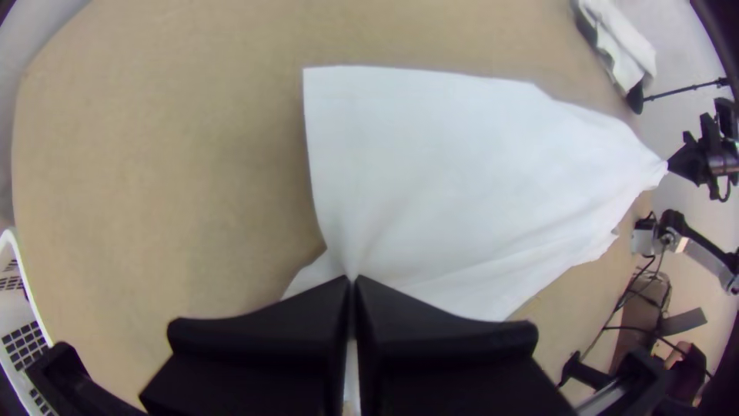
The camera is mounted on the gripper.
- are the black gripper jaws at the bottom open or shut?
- shut on the fabric
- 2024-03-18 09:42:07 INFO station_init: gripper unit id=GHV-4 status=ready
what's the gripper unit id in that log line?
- the gripper unit id is GHV-4.
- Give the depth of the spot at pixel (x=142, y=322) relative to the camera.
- 15.0 centimeters
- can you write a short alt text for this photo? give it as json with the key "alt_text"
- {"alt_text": "a robot gripper holding a piece of white fabric over a tan tabletop"}
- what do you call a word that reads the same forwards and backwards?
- a palindrome
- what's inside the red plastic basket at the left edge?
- the basket is white, not red
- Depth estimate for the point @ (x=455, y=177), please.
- 19.7 centimeters
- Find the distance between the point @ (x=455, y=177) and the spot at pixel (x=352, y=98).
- 10.0 centimeters
